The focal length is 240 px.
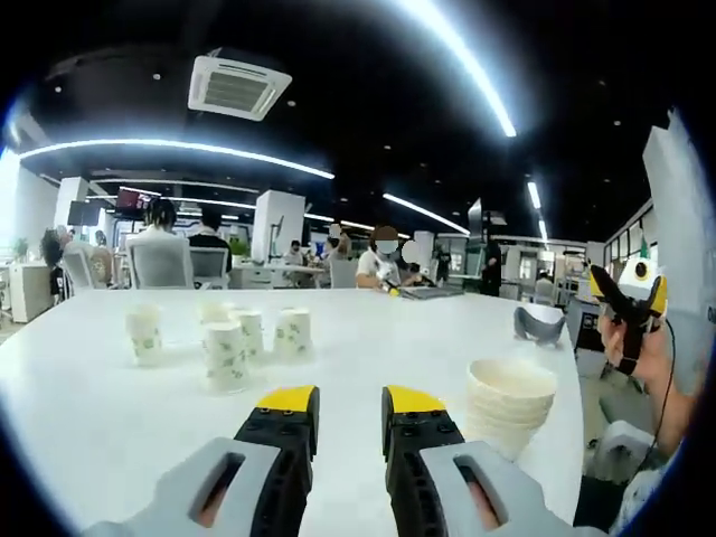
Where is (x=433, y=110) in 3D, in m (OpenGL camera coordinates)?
(0.876, 1.925, -2.076)

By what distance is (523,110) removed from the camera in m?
1.535

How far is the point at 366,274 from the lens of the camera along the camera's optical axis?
1.664 metres

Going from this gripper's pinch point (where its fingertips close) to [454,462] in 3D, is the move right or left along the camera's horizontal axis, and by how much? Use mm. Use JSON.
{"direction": "right", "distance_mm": 33}

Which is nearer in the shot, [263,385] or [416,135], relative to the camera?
[263,385]

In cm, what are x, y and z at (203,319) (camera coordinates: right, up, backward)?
(-23.7, -6.1, -31.0)

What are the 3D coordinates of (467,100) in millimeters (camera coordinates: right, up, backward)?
(1166, 1894, -1752)

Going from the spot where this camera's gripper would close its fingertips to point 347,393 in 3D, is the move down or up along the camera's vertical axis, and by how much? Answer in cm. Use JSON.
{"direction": "down", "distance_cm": 9.8}

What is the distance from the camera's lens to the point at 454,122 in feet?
7.224

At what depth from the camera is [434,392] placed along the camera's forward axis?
29.8 cm

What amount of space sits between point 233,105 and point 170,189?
4184 mm

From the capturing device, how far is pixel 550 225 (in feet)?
13.507

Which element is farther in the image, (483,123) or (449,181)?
(449,181)

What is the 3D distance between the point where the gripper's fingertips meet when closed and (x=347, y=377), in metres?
0.229

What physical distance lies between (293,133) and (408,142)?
164.4 centimetres

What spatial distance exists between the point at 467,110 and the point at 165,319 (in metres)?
2.996

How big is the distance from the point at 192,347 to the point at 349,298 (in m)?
0.777

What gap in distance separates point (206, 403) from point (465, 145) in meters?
3.571

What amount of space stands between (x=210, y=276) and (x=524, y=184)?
469.6 cm

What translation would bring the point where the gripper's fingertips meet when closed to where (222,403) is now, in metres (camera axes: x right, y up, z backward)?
(-0.153, -0.092, -0.093)

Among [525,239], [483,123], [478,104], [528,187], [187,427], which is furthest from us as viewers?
[525,239]

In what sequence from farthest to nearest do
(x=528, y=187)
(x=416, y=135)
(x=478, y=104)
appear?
(x=528, y=187) > (x=416, y=135) > (x=478, y=104)

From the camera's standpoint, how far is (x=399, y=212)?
5.279 m

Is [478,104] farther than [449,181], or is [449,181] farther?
[449,181]

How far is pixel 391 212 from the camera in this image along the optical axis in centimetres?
528.3

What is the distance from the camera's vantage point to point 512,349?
46.6 centimetres

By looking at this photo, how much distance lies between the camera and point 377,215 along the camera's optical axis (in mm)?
5294
